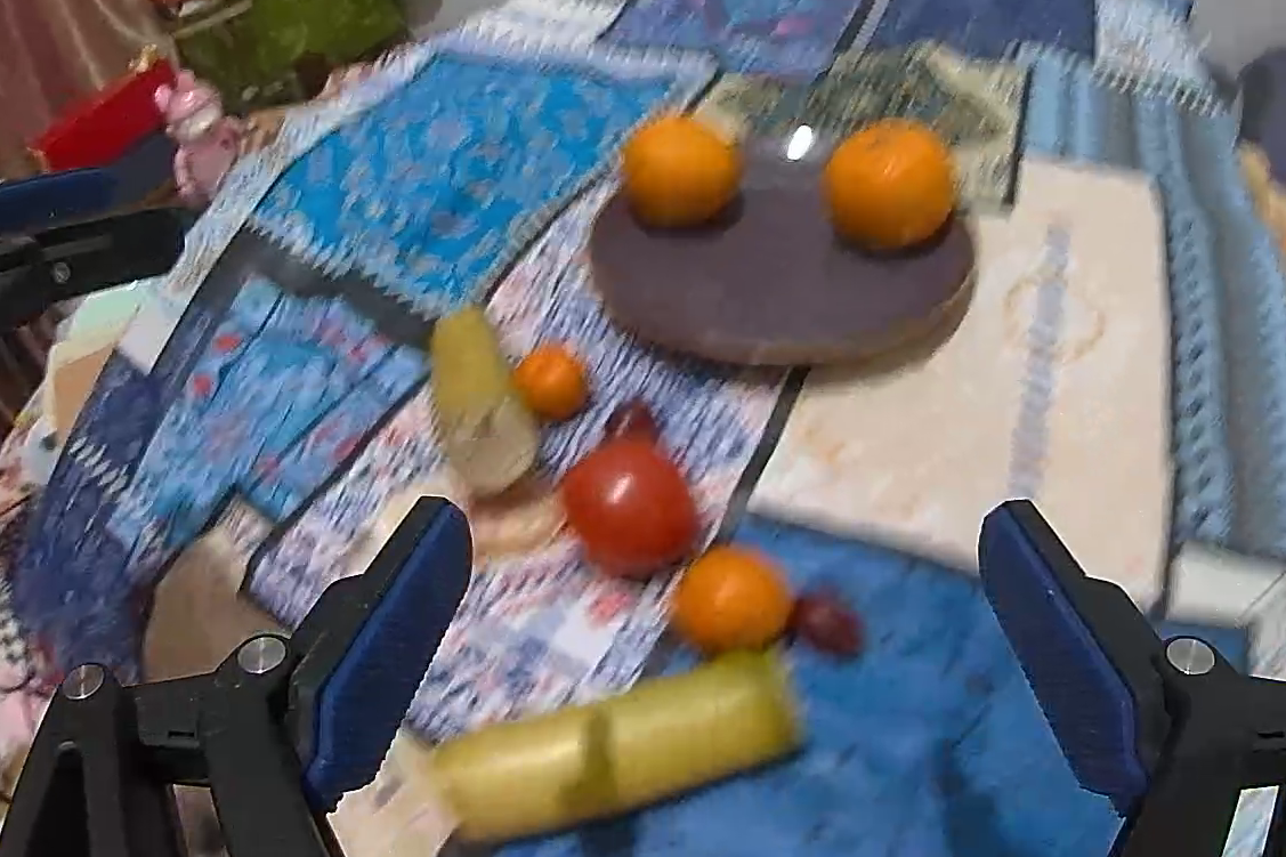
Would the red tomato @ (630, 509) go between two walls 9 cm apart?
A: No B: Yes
B
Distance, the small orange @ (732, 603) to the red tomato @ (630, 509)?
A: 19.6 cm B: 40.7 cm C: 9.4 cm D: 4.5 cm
D
